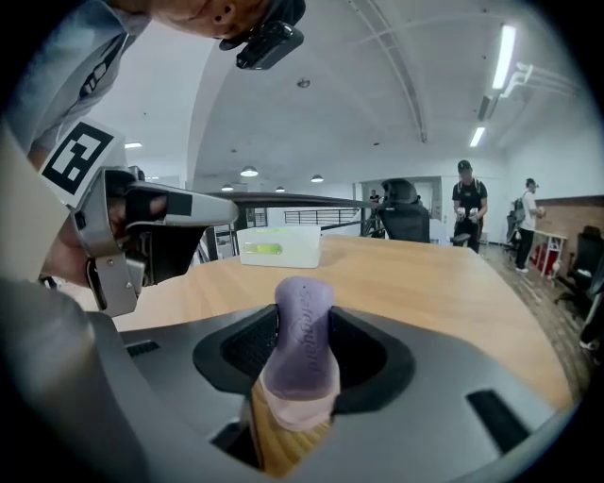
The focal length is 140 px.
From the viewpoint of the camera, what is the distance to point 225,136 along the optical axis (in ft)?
10.191

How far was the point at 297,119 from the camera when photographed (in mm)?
2955

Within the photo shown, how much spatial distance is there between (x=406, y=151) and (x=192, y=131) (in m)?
5.628

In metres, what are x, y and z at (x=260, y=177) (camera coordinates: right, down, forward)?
(-1.983, -2.795, 6.046)

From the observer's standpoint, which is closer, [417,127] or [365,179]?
[417,127]

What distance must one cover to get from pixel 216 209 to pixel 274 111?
382.9cm

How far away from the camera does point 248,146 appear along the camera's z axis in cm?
392.8

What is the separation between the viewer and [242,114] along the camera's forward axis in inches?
97.18

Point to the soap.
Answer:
(304, 330)

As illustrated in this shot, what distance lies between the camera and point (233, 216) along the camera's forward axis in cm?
14.7

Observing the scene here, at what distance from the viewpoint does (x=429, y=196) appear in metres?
4.226

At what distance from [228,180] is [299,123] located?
394.1 cm

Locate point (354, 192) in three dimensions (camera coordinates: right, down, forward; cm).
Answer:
(205.9, -187.9, 545.4)

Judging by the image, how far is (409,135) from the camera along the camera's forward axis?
3.165 m

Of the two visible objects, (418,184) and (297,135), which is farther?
(418,184)

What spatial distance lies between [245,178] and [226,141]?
8.208 feet

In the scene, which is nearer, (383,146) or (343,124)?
(343,124)

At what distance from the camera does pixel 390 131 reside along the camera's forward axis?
3193mm
